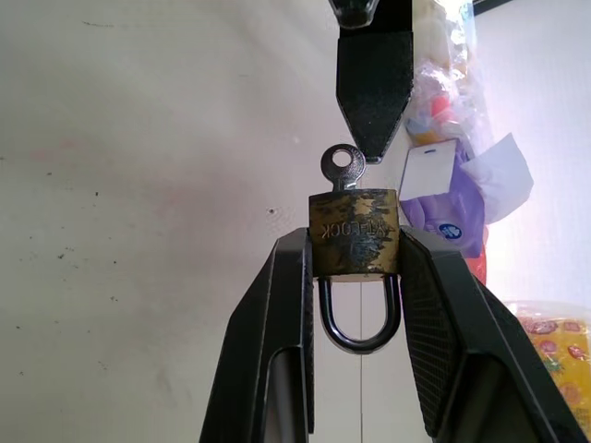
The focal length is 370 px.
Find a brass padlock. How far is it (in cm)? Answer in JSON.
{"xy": [354, 221], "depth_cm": 9.2}
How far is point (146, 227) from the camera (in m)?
0.166
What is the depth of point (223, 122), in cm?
22.1
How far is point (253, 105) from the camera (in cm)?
24.8
